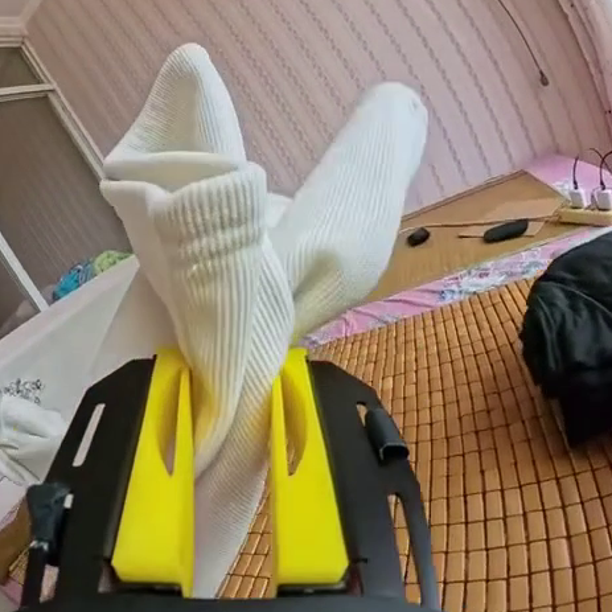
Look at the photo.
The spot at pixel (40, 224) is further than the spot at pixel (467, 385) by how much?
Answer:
Approximately 112 centimetres.
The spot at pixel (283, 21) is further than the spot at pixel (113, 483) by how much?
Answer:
Approximately 157 centimetres.
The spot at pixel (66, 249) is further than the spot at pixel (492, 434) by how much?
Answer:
Approximately 136 centimetres.
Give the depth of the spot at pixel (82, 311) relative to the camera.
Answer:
About 157 centimetres.
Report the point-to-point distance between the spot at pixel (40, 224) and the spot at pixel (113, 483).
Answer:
Roughly 232 centimetres in a straight line.
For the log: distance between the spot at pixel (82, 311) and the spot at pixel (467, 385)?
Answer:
About 165 centimetres apart.
